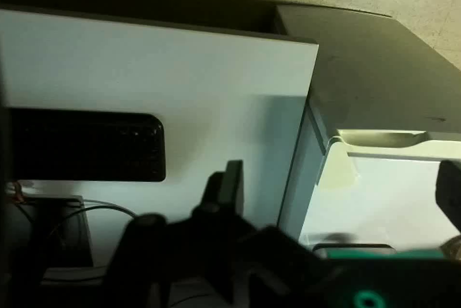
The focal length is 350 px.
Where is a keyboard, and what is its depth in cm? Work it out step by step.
Location: (91, 146)
Edges: (11, 145), (164, 144)
Size in the image = sqrt((164 - 11)**2 + (145 - 144)**2) = 153 px
Actual size ~ 31.0 cm
Distance = focal length * actual size / size in the image = 350 * 31.0 / 153 = 70.9 cm
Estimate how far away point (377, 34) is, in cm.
120.7
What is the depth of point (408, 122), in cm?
69.6
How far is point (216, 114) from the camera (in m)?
0.75
